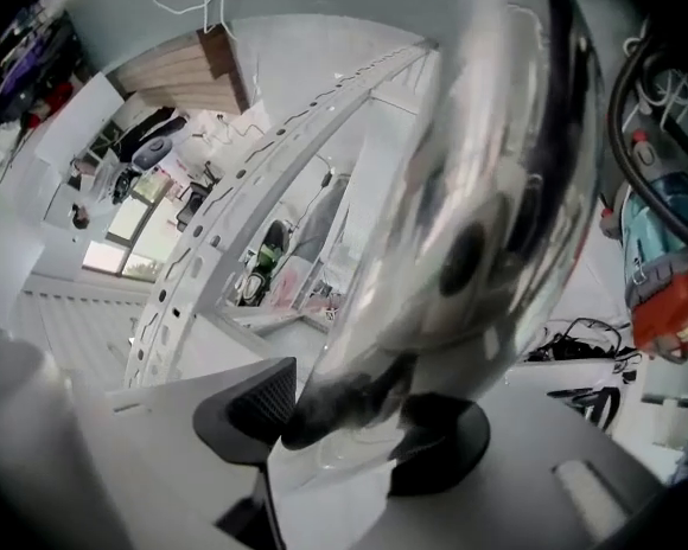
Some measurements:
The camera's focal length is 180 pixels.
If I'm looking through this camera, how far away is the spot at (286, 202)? About 214.9 cm.
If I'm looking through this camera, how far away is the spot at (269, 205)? About 14.6 cm.
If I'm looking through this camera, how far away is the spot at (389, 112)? About 18.9 cm.
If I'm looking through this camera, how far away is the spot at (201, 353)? About 10.9 cm.
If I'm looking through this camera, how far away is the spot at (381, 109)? About 19.1 cm.
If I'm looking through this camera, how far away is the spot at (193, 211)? About 233.8 cm.
